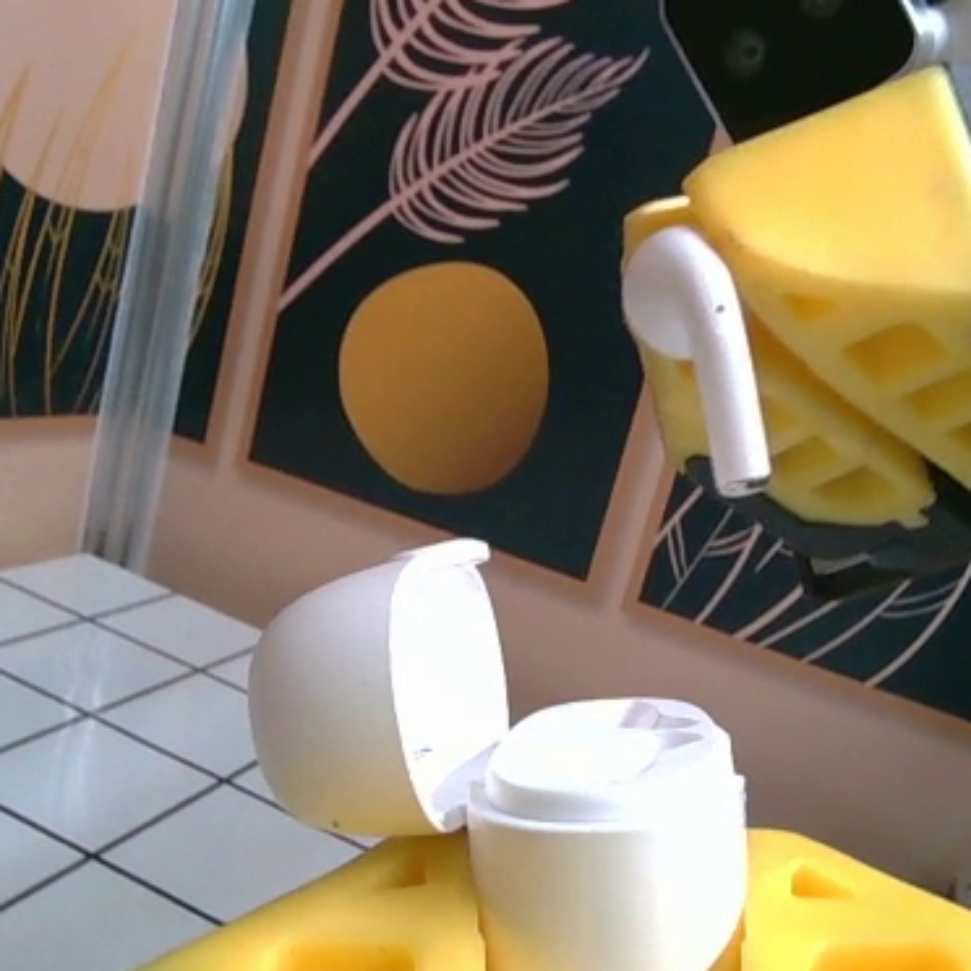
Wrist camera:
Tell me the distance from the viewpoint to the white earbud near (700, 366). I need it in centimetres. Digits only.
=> 11.5
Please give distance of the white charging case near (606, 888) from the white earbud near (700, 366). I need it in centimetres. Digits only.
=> 6.4
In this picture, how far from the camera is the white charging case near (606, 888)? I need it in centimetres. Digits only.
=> 6.8
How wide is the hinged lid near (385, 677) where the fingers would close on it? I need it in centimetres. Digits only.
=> 2.2
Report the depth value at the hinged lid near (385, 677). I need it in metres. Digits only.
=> 0.074
